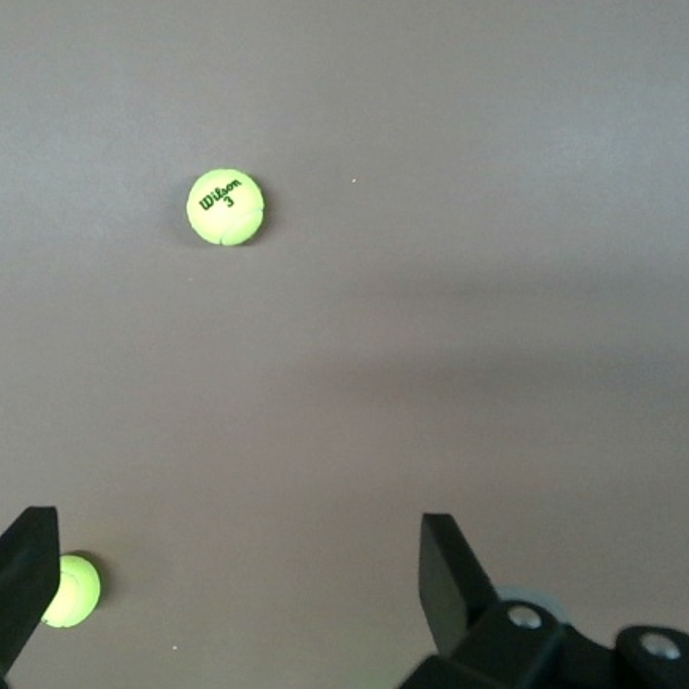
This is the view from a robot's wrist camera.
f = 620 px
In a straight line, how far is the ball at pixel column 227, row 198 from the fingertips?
403 mm.
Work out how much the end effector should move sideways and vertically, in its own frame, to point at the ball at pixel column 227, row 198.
Left 35 mm / up 131 mm.
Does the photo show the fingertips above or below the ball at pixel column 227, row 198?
Below.
